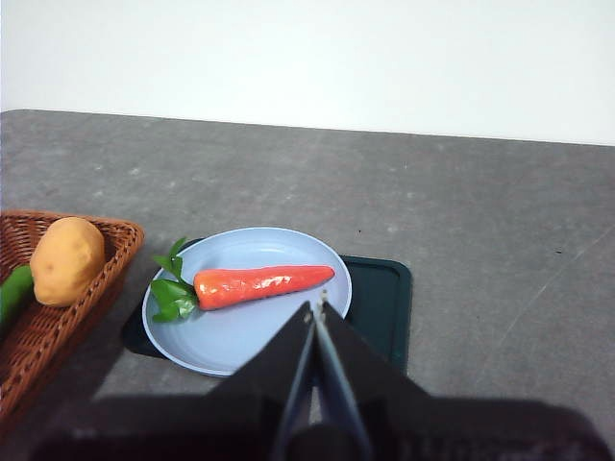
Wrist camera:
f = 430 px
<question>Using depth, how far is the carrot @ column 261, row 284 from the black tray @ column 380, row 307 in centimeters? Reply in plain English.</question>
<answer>I get 12.1 cm.</answer>
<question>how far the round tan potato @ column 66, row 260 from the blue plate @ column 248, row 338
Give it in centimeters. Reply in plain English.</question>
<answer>18.5 cm</answer>
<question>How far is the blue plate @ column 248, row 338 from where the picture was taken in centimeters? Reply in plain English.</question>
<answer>Estimated at 40.6 cm.</answer>
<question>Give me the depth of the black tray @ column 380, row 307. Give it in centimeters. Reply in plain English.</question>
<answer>I'd say 43.6 cm.</answer>
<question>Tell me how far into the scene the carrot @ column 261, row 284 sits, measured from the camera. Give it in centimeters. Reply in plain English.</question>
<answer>Looks like 42.7 cm.</answer>
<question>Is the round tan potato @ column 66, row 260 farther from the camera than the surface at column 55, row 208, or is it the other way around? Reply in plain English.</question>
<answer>My answer is the surface at column 55, row 208.</answer>
